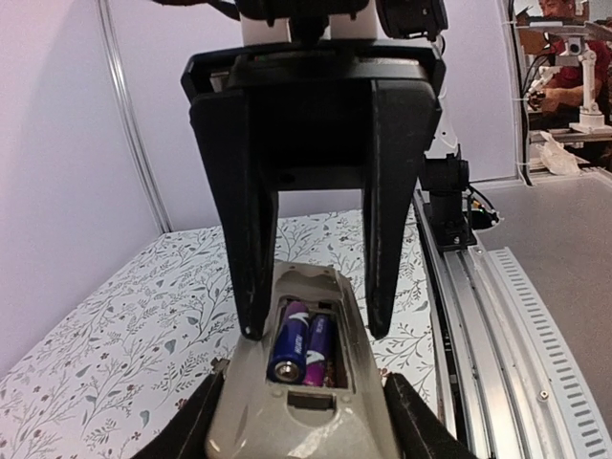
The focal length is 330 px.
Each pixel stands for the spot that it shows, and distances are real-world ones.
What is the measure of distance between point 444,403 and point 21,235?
0.768 metres

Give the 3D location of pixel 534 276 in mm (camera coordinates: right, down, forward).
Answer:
(320, 72, 372)

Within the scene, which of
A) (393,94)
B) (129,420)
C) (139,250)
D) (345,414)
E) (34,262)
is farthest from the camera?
(139,250)

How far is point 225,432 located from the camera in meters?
0.064

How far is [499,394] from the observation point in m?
0.241

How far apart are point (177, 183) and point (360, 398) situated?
0.929 meters

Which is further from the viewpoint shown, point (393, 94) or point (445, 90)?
point (445, 90)

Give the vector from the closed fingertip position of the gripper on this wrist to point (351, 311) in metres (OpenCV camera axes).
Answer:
(0.018, -0.018, 0.029)

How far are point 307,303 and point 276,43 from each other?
3.96 inches

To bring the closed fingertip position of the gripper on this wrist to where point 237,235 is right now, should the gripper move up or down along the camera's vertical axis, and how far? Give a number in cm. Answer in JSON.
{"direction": "up", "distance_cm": 4.9}

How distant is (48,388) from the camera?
1.166 feet

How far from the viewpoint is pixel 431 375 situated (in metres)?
0.291

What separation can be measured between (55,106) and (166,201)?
44.3 cm

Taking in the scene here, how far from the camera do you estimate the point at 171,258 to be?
72.9 cm

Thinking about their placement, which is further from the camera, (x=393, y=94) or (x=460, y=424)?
(x=460, y=424)

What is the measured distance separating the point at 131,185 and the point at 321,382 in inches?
36.49

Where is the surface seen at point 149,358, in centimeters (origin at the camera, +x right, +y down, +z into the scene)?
(-22.0, 19.1, 40.6)

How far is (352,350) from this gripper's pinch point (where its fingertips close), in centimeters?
2.0

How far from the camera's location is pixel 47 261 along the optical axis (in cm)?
55.5

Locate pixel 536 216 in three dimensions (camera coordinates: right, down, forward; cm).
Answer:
(44.5, -1.6, 51.3)

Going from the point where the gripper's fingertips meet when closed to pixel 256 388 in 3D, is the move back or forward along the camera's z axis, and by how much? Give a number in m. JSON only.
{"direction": "back", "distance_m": 0.017}

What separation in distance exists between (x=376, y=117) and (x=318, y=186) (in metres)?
0.060

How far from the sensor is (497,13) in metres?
0.548

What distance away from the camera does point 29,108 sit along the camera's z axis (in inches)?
20.43

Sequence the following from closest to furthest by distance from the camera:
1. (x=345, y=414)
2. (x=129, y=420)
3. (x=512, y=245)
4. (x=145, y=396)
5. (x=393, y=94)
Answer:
(x=345, y=414)
(x=393, y=94)
(x=129, y=420)
(x=145, y=396)
(x=512, y=245)

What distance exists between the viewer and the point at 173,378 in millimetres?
363

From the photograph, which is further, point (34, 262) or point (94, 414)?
point (34, 262)
